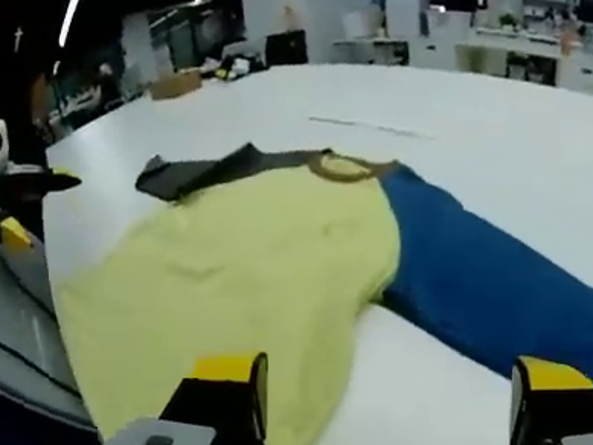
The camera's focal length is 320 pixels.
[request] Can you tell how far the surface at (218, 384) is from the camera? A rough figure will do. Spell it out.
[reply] Three inches.
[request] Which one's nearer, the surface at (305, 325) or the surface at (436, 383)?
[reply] The surface at (436, 383).
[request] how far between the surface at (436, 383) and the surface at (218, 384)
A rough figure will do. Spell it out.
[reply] Six inches.
